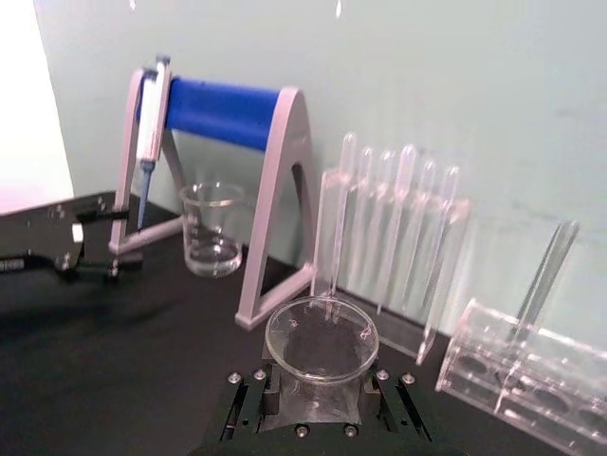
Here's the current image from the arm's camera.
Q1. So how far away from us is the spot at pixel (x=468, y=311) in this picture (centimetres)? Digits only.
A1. 40.1

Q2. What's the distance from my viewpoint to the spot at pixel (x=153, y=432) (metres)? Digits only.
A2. 0.323

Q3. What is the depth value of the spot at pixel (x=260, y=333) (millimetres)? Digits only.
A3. 447

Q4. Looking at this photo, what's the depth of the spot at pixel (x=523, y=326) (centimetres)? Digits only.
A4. 40.1

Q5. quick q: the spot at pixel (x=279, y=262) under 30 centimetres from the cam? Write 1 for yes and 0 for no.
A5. 0

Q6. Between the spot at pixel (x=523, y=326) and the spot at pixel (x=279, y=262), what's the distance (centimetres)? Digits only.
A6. 34.7

